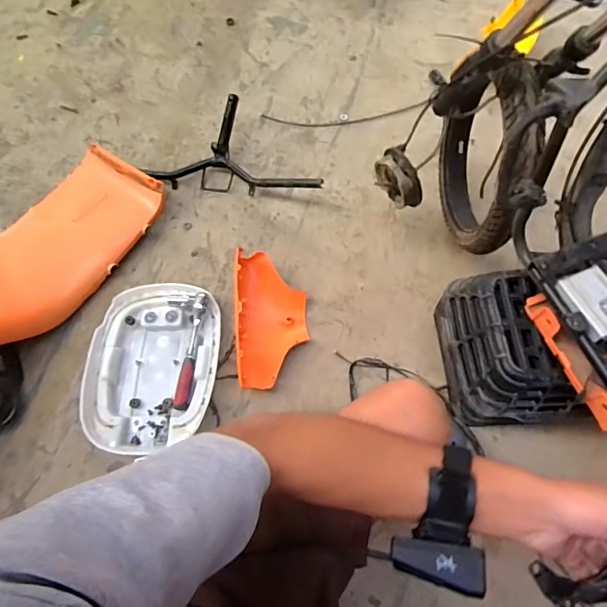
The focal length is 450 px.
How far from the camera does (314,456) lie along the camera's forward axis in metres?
0.354

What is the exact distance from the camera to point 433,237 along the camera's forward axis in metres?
1.055

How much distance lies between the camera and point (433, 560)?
34.3 centimetres

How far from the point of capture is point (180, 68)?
132.9 centimetres

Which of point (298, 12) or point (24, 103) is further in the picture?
point (298, 12)

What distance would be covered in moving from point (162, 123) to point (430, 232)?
0.783 m

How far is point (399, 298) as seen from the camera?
99.9 cm

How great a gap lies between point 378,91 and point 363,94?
4.3cm

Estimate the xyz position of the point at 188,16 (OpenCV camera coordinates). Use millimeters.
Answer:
(-361, -896, 1414)

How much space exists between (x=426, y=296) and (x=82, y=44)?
4.153 feet

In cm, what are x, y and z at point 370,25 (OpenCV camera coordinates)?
(20.7, -85.3, 138.7)

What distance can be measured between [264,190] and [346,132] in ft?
0.961

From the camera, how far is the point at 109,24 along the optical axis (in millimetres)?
1424

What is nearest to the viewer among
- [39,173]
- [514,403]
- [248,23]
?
[514,403]

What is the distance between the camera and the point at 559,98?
51.7 centimetres

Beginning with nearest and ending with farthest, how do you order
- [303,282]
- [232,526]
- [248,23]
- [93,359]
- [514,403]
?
[232,526]
[514,403]
[93,359]
[303,282]
[248,23]

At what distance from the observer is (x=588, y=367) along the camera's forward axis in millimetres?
653

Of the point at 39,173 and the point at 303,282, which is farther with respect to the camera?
the point at 39,173

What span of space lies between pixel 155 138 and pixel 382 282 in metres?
0.735

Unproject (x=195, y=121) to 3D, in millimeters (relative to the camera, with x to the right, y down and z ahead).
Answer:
(-295, -499, 1240)

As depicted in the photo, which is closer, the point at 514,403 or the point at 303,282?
the point at 514,403

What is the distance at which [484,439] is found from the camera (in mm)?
878

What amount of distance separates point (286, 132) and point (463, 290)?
69.3cm
